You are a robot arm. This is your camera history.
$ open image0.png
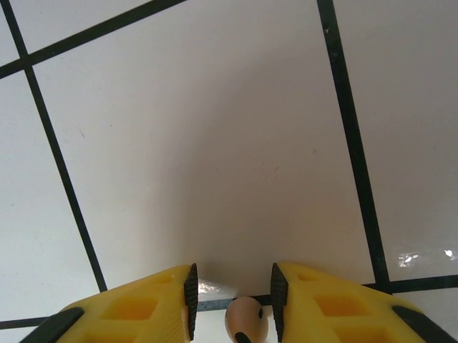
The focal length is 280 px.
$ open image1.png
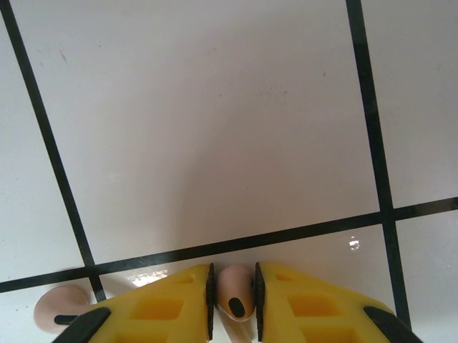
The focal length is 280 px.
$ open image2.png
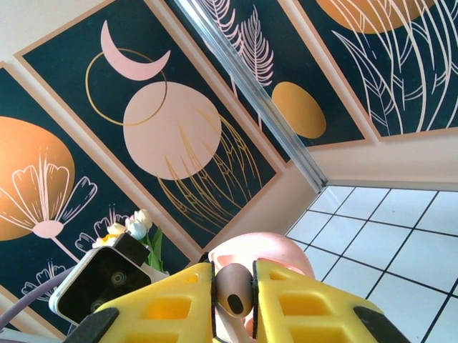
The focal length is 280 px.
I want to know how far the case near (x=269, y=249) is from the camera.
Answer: 0.108 metres
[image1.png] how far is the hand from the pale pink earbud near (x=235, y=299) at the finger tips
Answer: 0.007 metres
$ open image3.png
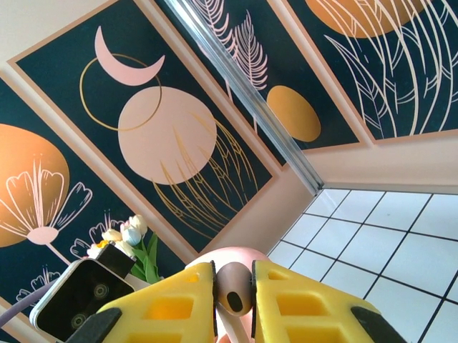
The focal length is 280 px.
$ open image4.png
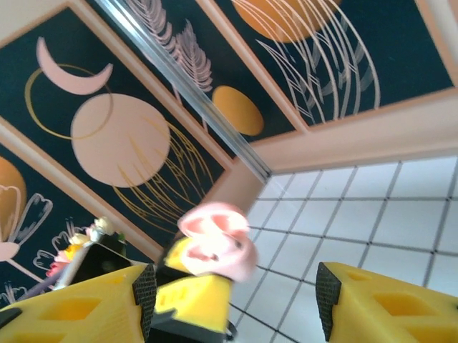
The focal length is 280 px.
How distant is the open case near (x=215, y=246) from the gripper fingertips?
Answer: 0.077 metres
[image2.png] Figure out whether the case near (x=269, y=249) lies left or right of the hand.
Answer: Right
